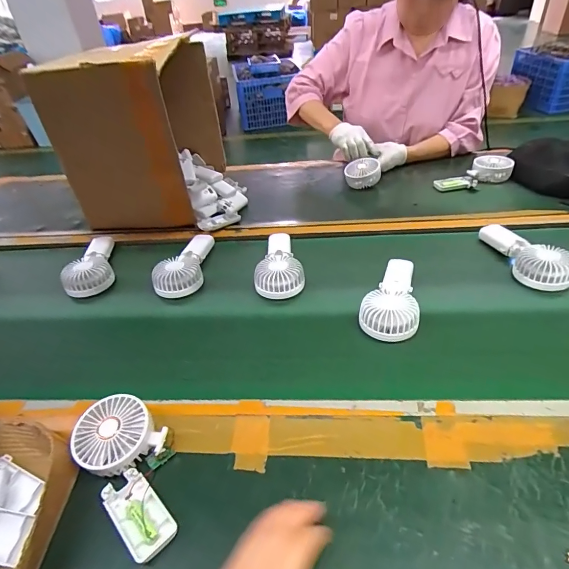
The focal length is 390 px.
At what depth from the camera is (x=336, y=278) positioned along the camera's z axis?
0.681 meters

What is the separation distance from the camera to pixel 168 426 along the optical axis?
47.6cm

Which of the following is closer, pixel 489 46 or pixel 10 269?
pixel 10 269

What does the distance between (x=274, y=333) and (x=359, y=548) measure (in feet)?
1.049

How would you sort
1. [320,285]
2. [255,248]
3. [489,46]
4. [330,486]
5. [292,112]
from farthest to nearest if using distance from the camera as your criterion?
[292,112] > [489,46] > [255,248] > [320,285] > [330,486]

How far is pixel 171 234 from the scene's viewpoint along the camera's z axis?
0.857 meters

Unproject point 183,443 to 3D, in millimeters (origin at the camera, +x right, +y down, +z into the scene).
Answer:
(-123, 193, 469)

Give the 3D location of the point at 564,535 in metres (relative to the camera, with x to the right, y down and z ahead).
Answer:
(0.267, 0.239, 0.367)

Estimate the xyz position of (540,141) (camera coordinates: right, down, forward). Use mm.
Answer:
(588, -328, 885)

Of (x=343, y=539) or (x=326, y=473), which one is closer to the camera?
(x=343, y=539)

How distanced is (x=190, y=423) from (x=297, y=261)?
1.082ft

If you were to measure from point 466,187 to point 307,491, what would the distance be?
0.769 meters

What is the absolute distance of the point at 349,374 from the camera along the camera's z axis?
60.1 cm

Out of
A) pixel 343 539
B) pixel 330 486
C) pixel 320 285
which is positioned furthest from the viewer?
pixel 320 285

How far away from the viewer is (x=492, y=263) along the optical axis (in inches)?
27.23

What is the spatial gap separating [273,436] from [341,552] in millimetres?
137

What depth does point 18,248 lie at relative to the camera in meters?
0.822

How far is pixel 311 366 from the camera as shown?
1.990 feet

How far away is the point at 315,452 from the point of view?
1.465 ft

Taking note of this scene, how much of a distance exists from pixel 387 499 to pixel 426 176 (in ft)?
2.638

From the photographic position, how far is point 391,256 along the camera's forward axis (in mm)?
699

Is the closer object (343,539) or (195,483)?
(343,539)

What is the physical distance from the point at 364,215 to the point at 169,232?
0.455m
